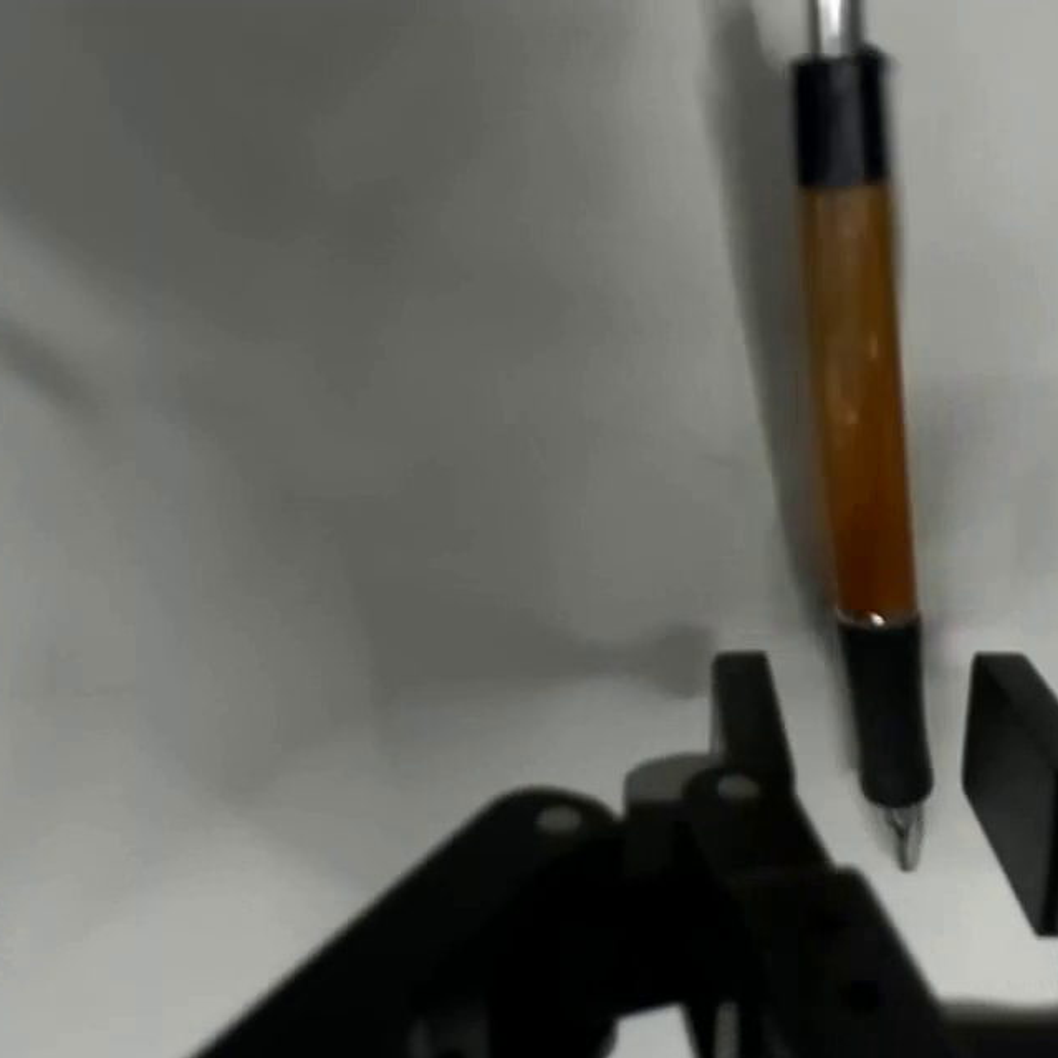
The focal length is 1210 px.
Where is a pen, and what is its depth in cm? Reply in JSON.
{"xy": [858, 398], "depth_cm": 16.4}
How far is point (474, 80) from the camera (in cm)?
15.1
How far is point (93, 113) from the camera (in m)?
0.146
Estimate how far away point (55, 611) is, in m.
0.170
